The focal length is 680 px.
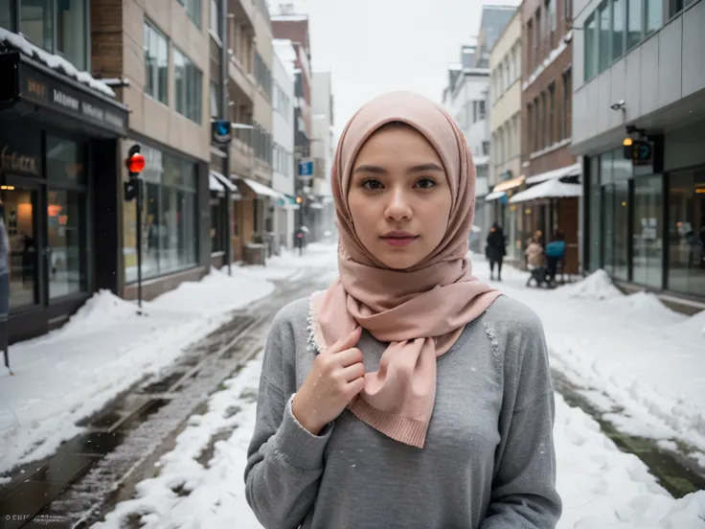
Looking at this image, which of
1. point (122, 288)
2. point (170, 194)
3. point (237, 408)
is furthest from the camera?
point (170, 194)

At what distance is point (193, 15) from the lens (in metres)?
20.8

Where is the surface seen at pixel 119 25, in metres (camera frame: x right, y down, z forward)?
(-4.64, -4.75, 13.57)

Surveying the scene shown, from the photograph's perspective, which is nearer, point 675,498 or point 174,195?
point 675,498

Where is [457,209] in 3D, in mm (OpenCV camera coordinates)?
(278, -146, 1806)

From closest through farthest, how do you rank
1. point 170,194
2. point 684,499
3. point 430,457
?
point 430,457 < point 684,499 < point 170,194

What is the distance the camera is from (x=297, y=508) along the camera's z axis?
1749mm

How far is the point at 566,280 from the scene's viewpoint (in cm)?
2398

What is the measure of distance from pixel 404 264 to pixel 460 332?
0.24m

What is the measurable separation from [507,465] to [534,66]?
3031cm

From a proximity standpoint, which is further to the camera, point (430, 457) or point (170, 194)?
point (170, 194)

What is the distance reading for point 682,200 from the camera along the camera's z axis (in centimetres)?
1395

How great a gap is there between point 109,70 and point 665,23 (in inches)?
425

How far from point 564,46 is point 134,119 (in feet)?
52.5

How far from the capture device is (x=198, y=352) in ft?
34.1

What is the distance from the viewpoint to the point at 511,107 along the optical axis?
3553 centimetres

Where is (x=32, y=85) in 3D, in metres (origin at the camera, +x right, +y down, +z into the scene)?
(-4.37, -2.43, 9.30)

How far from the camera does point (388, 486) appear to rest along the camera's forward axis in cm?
166

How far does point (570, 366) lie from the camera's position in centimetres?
929

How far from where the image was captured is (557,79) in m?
25.6

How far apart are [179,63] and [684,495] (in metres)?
18.5

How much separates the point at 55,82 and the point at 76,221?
453 cm

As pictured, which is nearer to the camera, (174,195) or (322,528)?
(322,528)
